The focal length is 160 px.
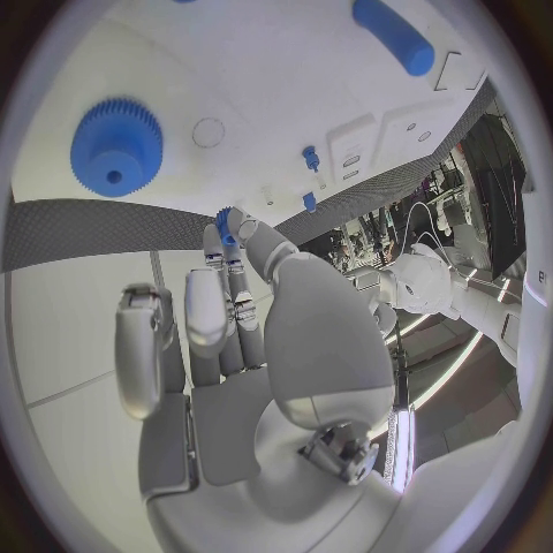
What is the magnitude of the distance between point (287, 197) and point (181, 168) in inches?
6.51

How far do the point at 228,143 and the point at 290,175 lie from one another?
9.7cm

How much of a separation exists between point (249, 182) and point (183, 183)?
73 millimetres

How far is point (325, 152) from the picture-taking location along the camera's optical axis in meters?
0.15

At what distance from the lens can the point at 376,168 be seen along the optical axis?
20.0 centimetres

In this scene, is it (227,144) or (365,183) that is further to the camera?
(365,183)

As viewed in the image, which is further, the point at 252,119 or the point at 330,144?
the point at 330,144

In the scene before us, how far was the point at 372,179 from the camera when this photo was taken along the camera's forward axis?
25.5cm

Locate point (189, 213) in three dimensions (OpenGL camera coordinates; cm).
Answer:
(-10.5, 6.6, -18.0)

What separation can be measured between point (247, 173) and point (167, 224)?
11.9 cm

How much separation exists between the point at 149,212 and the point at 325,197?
291mm

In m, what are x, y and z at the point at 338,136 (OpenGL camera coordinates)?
(0.068, 0.114, -0.125)

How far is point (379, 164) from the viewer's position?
0.19 metres

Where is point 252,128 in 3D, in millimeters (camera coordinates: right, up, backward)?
(-14, 94, -102)

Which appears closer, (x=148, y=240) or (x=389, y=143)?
(x=389, y=143)

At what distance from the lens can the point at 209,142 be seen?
0.10 metres

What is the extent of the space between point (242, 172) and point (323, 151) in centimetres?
9.2

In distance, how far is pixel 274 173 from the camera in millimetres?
167

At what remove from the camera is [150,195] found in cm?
11.5

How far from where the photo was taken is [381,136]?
0.12 meters

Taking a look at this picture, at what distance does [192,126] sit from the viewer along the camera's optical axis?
0.08 m

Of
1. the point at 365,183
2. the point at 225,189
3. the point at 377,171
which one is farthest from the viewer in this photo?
the point at 365,183

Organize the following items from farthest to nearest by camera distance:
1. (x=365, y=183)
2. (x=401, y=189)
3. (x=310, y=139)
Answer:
(x=401, y=189)
(x=365, y=183)
(x=310, y=139)
